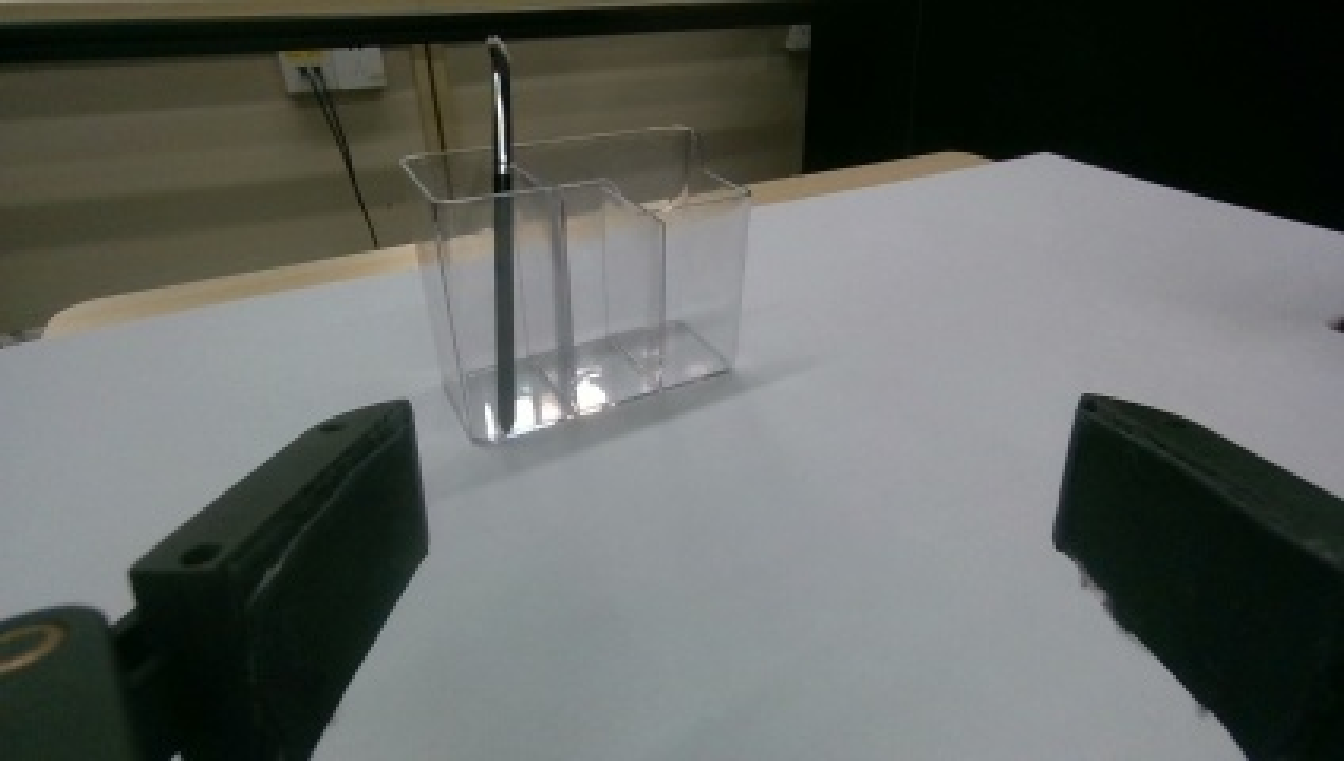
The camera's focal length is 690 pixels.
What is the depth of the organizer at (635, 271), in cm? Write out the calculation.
Physical span ≈ 11.5 cm
Opposite edges: (568, 140), (617, 405)
Span in pixels = sqrt((617 - 568)^2 + (405 - 140)^2) = 269 px
Depth = focal length * physical span / span in pixels = 690 * 11.5 / 269 = 29.5 cm
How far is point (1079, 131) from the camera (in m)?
1.168
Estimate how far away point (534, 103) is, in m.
1.514
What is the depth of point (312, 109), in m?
1.272
